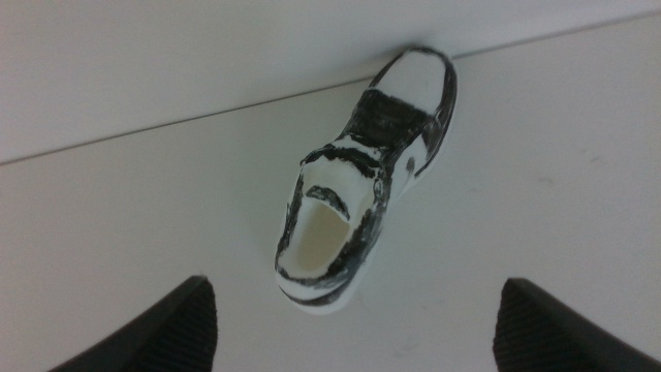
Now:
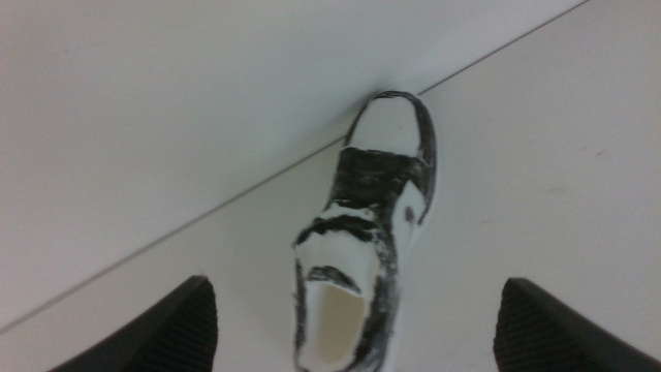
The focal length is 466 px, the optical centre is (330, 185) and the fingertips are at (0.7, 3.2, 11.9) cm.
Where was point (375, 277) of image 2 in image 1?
[366, 210]
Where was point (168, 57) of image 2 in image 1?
out of view
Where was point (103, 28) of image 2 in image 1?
out of view
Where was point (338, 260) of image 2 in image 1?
[338, 186]
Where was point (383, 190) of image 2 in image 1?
[395, 137]
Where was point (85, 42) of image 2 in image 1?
out of view
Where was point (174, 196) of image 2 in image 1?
[197, 87]
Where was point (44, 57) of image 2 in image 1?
out of view
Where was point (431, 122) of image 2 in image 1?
[456, 87]
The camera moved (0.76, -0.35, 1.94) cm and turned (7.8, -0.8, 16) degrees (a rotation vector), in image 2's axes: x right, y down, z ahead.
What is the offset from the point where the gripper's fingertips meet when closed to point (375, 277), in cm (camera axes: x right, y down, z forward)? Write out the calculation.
In image 1: (366, 210)
Lens distortion: small
Corrected for the turn = (366, 210) rotated by (-7.8, 0.8, -16) degrees = (388, 262)
Disparity in y = 262 - 277 = -15 px
Pixels from centre = 262 - 185 = 77 px
Depth = (focal length * move down - pixels from centre * move ahead) / disparity = (466 * (-0.35) - 77 * 1.94) / (-15) = (-163.1 - 149.38) / (-15) = -312.48 / (-15) = 20.8 cm
Right of the camera = (x - centre x) * depth / focal length = (375 - 330) * 20.8 / 466 = 2.0 cm
Down from the camera = (y - centre y) * depth / focal length = (277 - 185) * 20.8 / 466 = 4.1 cm
Offset = (right, down, depth) - fingertips = (2.0, 4.1, 20.8) - (0.7, 3.2, 11.9) = (1.3, 0.9, 8.9) cm
Between the fingers? no
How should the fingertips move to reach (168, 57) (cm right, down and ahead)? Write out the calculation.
In image 1: out of view, so can't triangulate
Estimated depth ~ 19.3 cm
Right of the camera = (x - centre x) * depth / focal length = (168 - 330) * 19.3 / 466 = -6.7 cm
Down from the camera = (y - centre y) * depth / focal length = (57 - 185) * 19.3 / 466 = -5.3 cm
Offset = (right, down, depth) - fingertips = (-6.7, -5.3, 19.3) - (0.7, 3.2, 11.9) = (-7.4, -8.5, 7.4) cm
Between the fingers? no
